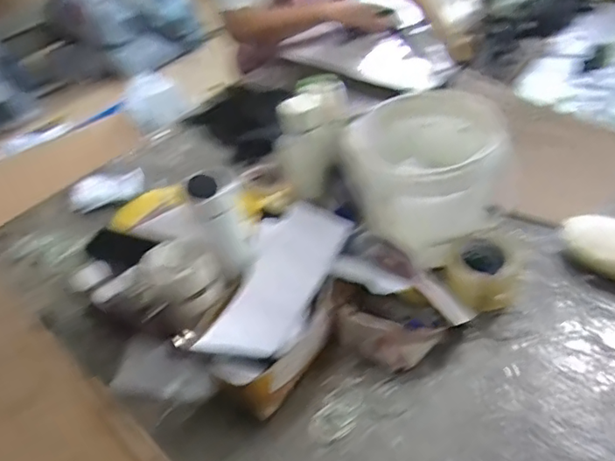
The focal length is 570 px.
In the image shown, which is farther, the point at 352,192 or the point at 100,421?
the point at 352,192

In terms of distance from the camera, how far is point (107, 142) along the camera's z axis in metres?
1.614

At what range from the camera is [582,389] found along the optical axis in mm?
684

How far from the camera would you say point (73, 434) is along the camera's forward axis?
23.92 inches

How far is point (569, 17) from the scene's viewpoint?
4.877ft

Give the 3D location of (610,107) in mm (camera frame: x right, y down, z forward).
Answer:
(643, -260, 1182)

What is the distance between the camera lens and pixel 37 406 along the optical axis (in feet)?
2.190

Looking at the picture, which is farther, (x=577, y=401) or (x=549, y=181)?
(x=549, y=181)

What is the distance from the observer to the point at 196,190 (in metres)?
0.739

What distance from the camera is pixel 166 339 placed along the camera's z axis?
2.772 ft

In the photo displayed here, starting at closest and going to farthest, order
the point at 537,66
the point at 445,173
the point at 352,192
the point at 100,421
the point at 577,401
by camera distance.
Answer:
1. the point at 100,421
2. the point at 577,401
3. the point at 445,173
4. the point at 352,192
5. the point at 537,66

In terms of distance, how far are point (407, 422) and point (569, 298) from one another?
31.5 centimetres

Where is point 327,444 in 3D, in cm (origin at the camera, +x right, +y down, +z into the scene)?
(2.6, 26.7, 68.5)

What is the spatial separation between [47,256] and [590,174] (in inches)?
37.54

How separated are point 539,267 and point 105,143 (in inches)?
47.84

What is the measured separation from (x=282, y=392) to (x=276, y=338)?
7.0cm

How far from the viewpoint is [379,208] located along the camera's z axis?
0.838 m

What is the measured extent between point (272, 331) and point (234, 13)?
89.6 cm

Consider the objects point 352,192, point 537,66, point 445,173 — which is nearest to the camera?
point 445,173

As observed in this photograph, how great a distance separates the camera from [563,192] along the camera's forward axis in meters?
0.926

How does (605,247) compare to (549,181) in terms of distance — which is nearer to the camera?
(605,247)

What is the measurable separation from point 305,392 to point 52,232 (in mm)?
606

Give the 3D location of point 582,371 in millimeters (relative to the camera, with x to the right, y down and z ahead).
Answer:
(365, 186, 710)
